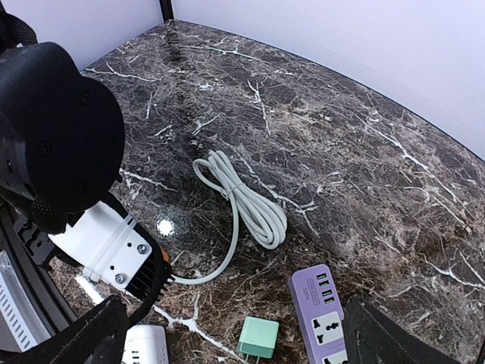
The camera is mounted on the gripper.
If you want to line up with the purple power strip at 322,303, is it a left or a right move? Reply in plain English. The lateral correction needed for the purple power strip at 322,303 is to the right.
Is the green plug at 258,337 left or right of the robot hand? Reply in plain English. Measured against the claw, the green plug at 258,337 lies right.
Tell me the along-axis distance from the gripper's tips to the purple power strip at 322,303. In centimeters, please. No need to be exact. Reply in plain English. Looking down the gripper's axis, the fingertips are behind the purple power strip at 322,303 by 12 centimeters.
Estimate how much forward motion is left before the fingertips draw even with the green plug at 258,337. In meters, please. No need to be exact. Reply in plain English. The approach depth from the fingertips to the green plug at 258,337 is about 0.09 meters.
